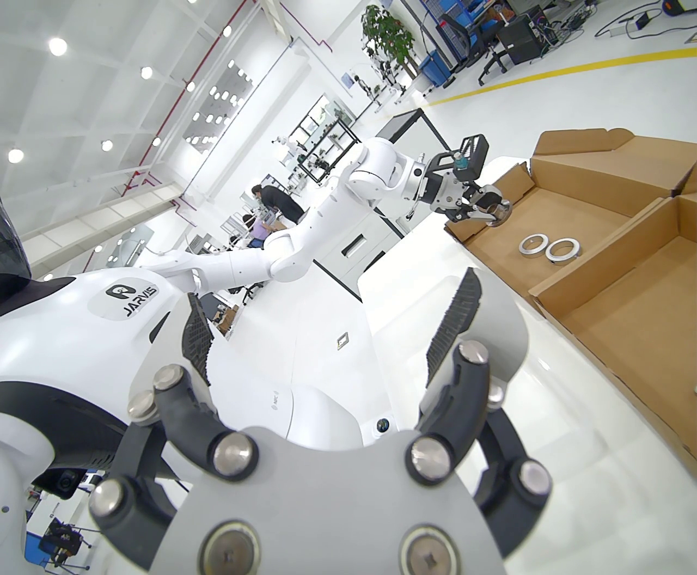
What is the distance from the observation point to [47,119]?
3268mm

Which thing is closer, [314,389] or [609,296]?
[609,296]

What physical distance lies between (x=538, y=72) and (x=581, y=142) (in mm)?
2954

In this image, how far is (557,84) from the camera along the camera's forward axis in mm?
1953

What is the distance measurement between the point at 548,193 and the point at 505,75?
3658 millimetres

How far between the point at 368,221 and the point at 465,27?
4.25 metres

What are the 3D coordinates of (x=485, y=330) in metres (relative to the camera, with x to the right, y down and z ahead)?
(0.046, 0.015, 0.077)

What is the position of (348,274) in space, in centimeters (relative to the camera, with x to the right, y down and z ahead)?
(6.9, -2.4, 119.9)

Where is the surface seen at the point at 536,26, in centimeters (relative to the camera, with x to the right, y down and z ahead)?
(213.6, -262.9, 235.9)

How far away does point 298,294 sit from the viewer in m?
3.75

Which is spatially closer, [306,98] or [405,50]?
[405,50]

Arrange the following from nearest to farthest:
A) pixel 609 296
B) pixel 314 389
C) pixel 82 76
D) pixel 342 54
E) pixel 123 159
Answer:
pixel 609 296, pixel 314 389, pixel 82 76, pixel 342 54, pixel 123 159

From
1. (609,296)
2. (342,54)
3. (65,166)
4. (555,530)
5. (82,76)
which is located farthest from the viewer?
(342,54)

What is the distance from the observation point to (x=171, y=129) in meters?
5.25

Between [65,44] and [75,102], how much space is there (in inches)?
34.59

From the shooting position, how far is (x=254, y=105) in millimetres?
5254

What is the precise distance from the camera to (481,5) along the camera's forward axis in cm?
324.8

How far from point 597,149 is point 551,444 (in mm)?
644

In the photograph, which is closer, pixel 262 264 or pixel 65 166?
pixel 262 264

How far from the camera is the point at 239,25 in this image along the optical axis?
173.98 inches

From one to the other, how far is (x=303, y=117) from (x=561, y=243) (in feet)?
19.32

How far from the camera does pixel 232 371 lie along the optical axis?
442mm

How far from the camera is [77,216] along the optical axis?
15.452 feet
